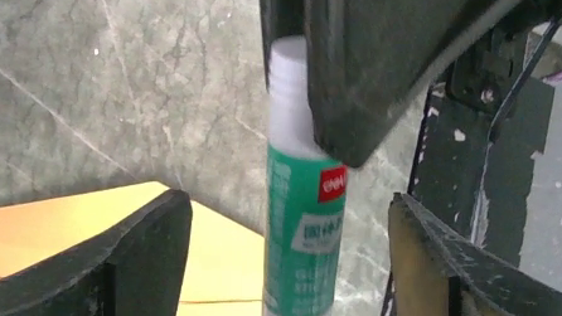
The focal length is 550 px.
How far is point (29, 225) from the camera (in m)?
0.324
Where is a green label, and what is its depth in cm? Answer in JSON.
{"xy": [306, 181], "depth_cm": 11.7}
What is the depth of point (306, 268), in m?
0.129
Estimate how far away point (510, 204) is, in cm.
46.7
